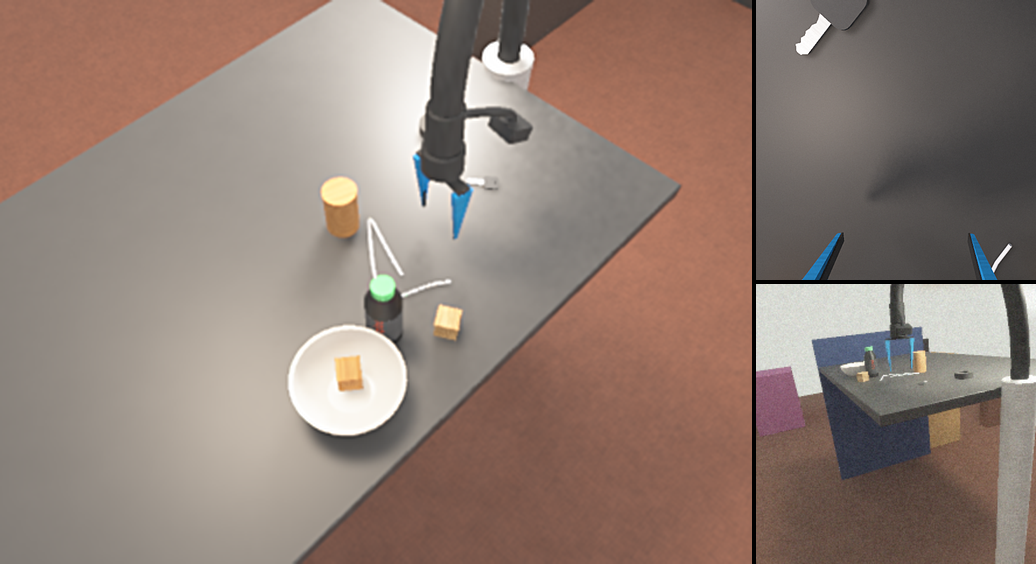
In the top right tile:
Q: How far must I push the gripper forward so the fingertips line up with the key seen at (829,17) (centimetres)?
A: ~2.8 cm
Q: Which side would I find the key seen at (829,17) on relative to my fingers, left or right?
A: left
